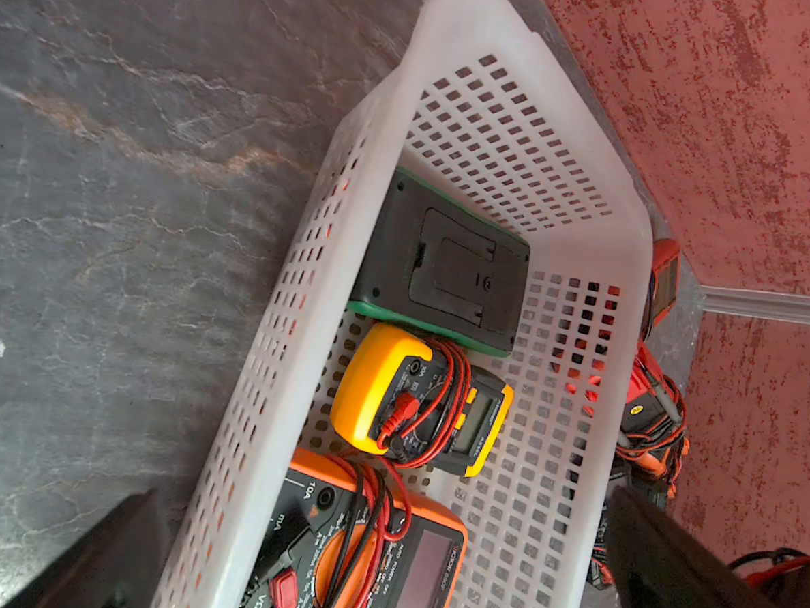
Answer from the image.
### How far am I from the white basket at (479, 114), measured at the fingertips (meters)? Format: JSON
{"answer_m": 0.203}

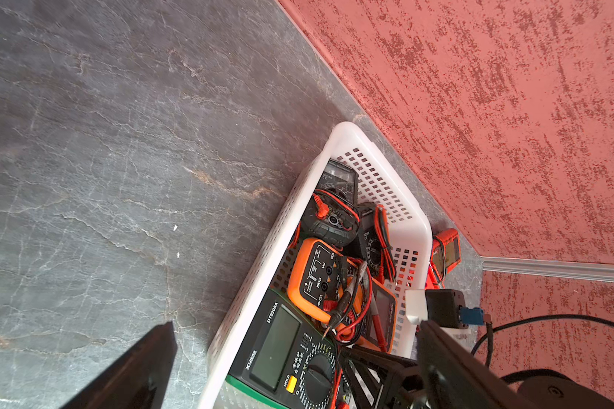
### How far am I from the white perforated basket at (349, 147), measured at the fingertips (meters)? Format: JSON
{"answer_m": 0.289}

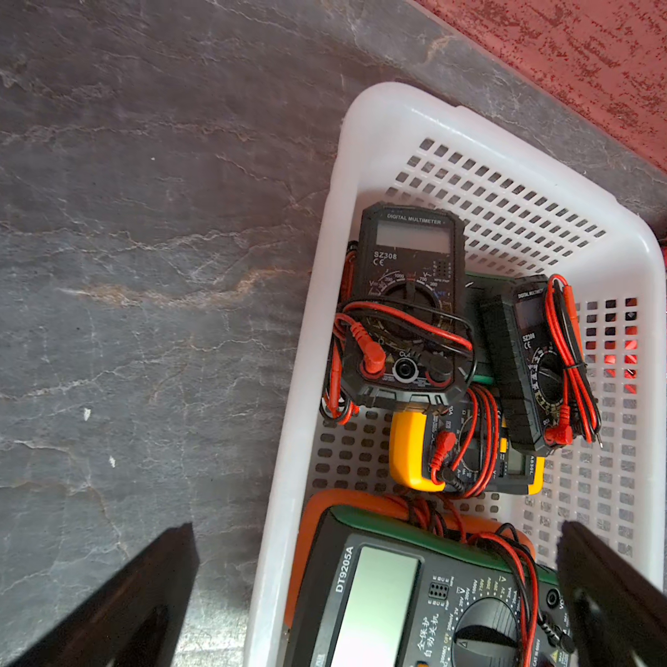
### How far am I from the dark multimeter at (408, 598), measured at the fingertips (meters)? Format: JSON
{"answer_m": 0.126}

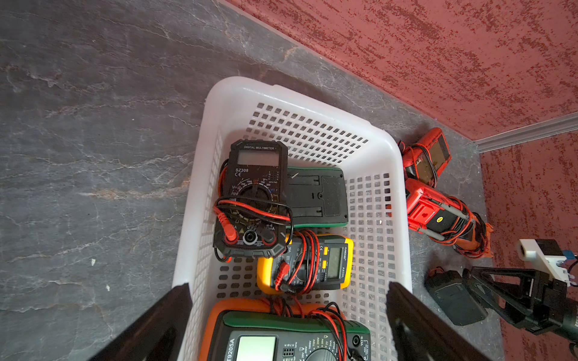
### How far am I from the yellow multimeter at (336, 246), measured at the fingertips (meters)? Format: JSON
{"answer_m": 0.202}

